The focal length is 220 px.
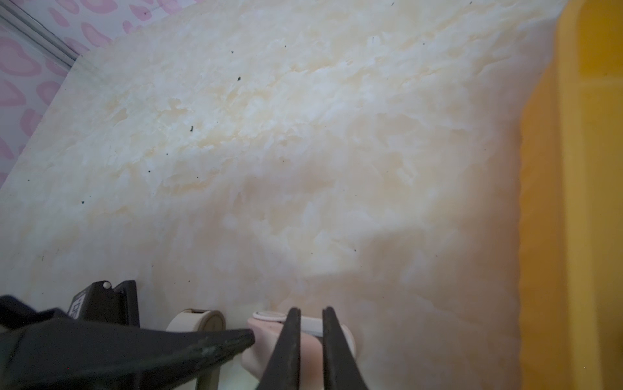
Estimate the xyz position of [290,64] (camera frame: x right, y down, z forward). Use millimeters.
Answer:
(-22, -139, 248)

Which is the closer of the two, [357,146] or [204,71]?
[357,146]

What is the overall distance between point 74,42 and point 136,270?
0.636 m

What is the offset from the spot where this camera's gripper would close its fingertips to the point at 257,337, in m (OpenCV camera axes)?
(-0.026, 0.017, 0.017)

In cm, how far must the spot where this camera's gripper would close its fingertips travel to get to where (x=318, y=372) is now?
3.4

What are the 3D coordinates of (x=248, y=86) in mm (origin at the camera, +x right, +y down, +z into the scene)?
(-73, -121, 259)

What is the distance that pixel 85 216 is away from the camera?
0.274 meters

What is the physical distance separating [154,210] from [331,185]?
0.196m

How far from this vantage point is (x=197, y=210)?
0.710 ft

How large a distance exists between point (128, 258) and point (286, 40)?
0.290 metres

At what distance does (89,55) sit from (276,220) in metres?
0.626

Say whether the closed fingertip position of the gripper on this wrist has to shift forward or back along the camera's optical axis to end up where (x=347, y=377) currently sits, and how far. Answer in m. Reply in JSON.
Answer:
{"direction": "back", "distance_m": 0.035}

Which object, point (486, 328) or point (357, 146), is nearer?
point (486, 328)

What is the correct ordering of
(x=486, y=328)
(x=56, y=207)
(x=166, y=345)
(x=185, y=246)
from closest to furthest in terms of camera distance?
(x=166, y=345) < (x=486, y=328) < (x=185, y=246) < (x=56, y=207)

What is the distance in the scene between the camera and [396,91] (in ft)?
0.622

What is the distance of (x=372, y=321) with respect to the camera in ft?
0.447

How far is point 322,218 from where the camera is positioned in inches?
6.73

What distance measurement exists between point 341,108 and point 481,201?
5.06 inches

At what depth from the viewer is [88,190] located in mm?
292

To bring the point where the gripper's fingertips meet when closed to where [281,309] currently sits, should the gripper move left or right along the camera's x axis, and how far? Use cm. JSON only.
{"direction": "left", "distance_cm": 1.9}

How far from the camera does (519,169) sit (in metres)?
0.139

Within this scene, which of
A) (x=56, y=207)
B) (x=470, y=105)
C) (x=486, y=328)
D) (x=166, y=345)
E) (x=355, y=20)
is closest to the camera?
(x=166, y=345)

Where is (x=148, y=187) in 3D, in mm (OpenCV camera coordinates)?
(-188, -9, 253)

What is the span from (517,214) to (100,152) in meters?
0.474

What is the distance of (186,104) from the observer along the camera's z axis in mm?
287

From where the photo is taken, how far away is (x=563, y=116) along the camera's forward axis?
0.083m

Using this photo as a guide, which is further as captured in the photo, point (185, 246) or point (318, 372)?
point (185, 246)
